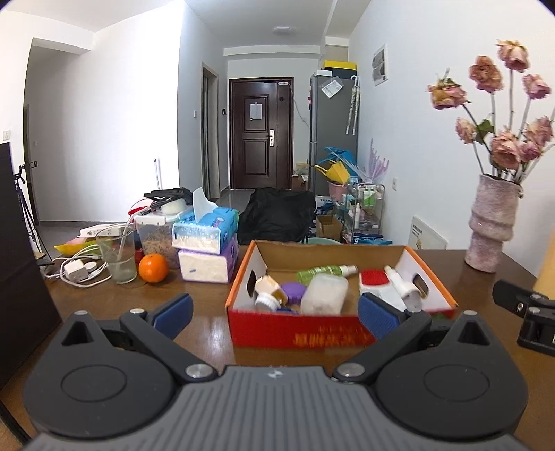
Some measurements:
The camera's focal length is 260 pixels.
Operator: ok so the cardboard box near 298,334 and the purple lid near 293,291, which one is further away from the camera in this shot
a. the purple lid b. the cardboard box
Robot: a
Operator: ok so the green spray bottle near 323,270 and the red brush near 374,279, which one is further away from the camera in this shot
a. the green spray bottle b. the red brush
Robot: a
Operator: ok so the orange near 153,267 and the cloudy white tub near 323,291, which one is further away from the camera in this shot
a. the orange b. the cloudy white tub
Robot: a
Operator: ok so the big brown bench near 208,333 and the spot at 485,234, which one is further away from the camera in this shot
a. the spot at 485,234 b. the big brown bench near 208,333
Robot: a
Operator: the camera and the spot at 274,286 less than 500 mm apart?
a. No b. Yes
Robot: b
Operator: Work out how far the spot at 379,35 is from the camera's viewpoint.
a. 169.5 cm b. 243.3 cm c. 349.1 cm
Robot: a
